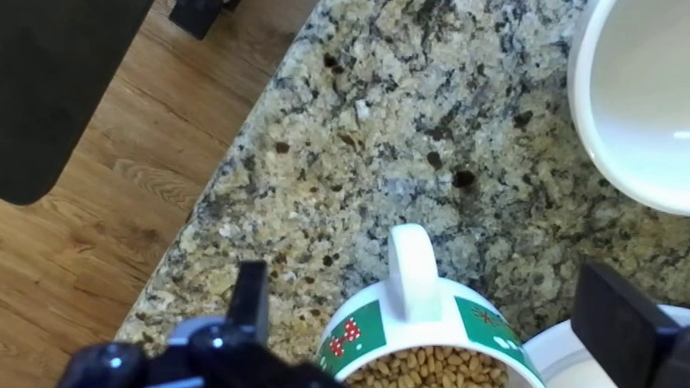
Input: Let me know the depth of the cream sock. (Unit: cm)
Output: I can't see the cream sock here.
Input: So how far away from us is point (372, 364) in this picture? (Unit: cm)
Output: Estimated at 32 cm.
Input: Camera distance of the mug handle? (Unit: cm)
Output: Looks like 26 cm.
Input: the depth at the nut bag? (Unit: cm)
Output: I can't see the nut bag here.
